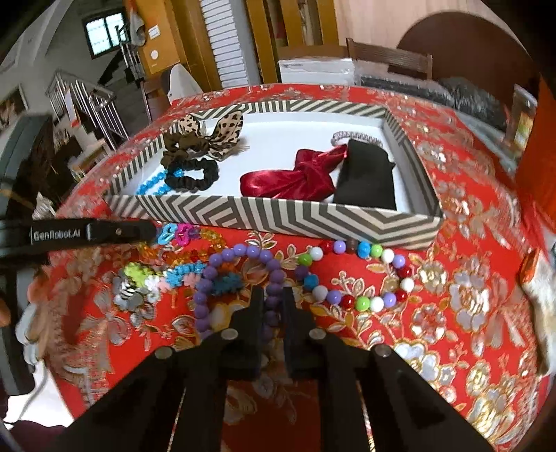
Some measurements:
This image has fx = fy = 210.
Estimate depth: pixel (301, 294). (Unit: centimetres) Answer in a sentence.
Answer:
Seen from the camera, pixel (301, 294) lies at a depth of 13.1 cm.
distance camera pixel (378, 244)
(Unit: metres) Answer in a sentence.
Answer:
The depth of pixel (378, 244) is 0.134 m.
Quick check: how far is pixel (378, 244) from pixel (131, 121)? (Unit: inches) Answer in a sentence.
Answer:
A string stretched from pixel (378, 244) to pixel (131, 121) would measure 127.9 in.
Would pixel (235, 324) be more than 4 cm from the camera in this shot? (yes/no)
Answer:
yes
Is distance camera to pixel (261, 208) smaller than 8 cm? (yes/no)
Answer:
no
